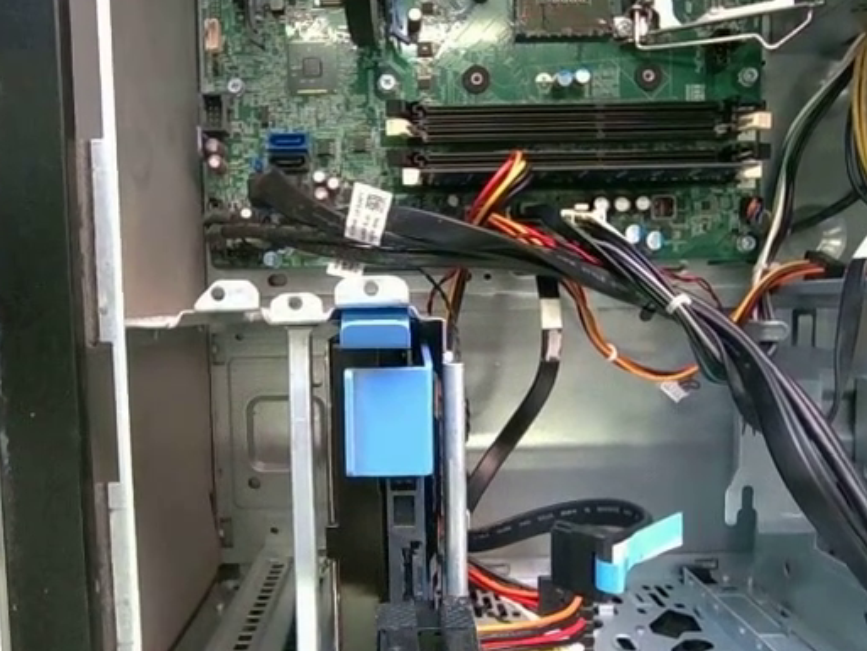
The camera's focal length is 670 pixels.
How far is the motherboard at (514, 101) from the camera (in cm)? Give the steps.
Real size ≈ 23.9 cm
Opposite edges: (203, 101), (759, 101)
Size in the image = 759 − 203 = 556 px
Depth = focal length × real size / size in the image = 670 × 23.9 / 556 = 28.8 cm
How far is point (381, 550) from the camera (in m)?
0.17
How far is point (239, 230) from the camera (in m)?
0.25
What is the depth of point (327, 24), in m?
0.29
